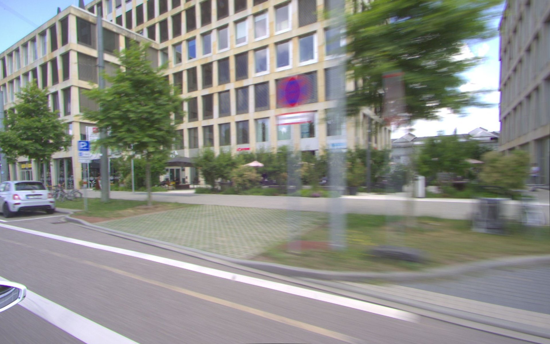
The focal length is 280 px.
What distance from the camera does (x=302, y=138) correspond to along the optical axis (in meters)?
28.6

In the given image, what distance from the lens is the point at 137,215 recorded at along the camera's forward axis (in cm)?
1151

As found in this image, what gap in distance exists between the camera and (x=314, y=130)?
3385 centimetres

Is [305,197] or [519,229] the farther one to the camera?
[305,197]

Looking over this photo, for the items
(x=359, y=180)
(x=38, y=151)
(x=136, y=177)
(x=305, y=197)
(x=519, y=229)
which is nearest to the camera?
(x=519, y=229)

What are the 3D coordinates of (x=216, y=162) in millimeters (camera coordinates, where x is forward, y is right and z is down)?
(19292, -4047, -955)

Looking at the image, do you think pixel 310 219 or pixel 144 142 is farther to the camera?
pixel 144 142

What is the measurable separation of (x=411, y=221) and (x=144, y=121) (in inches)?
520

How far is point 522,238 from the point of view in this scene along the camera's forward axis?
6043mm

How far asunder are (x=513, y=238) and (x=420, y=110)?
3509mm

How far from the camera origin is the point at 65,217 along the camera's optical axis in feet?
38.1

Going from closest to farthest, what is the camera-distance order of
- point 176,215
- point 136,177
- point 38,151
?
1. point 176,215
2. point 38,151
3. point 136,177

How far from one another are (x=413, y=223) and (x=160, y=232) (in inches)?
278

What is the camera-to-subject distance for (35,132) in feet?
64.0

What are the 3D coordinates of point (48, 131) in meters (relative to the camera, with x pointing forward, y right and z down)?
(20.00, -16.10, -3.11)

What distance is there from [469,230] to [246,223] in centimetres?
610

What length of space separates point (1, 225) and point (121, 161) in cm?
2044

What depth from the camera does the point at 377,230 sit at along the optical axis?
7626mm

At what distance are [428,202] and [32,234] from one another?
1467 centimetres

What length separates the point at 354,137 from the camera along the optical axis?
2589 cm

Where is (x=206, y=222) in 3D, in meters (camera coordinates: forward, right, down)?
(9.24, -2.25, 1.43)

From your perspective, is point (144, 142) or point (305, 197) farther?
point (305, 197)

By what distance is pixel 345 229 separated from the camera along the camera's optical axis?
25.8 ft
